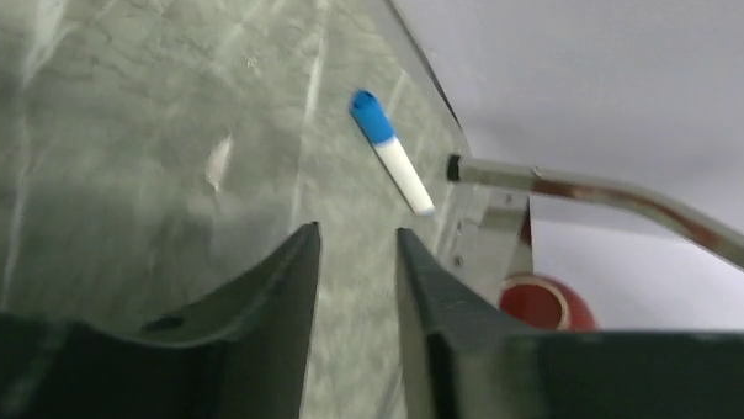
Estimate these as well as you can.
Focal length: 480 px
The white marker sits 9 in from the camera.
